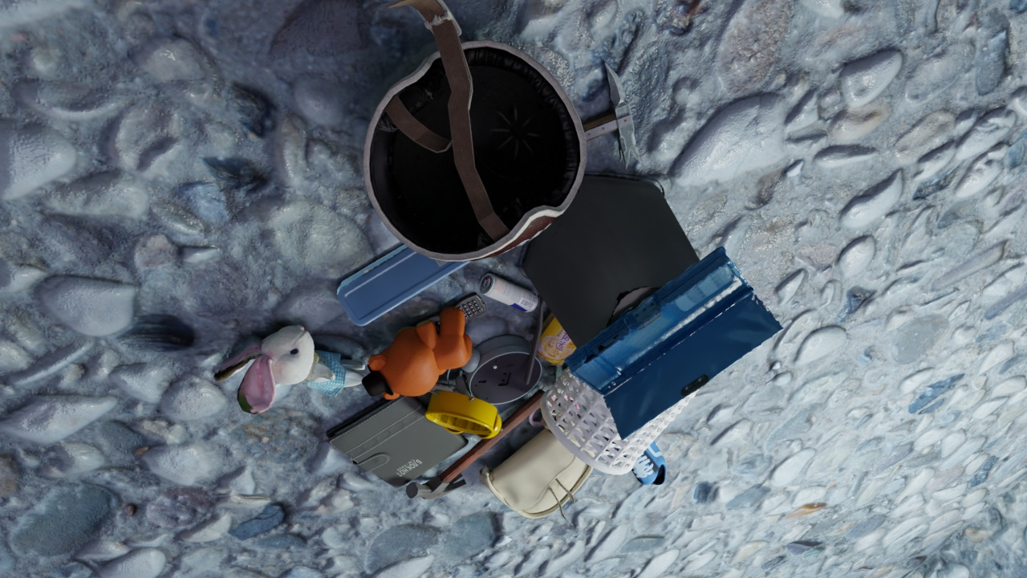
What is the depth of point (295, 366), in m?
0.973
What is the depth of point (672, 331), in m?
0.815
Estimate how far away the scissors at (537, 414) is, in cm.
130.5
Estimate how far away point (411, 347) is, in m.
1.023
